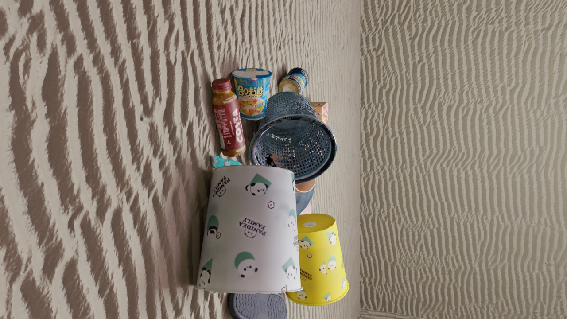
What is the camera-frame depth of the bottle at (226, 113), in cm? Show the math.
Opposite edges: (220, 78), (234, 156)
True size parallel to the image plane ≈ 17.9 cm
Apparent size = √((234 - 220)² + (156 - 78)²) = 79 px
Focal length ≈ 410 px
Depth = focal length · true size / apparent size = 410 · 17.9 / 79 = 92.9 cm
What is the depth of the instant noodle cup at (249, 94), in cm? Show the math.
Opposite edges: (252, 68), (252, 120)
True size parallel to the image plane ≈ 12.9 cm
Apparent size = 120 - 68 = 52 px
Depth = focal length · true size / apparent size = 410 · 12.9 / 52 = 101.7 cm
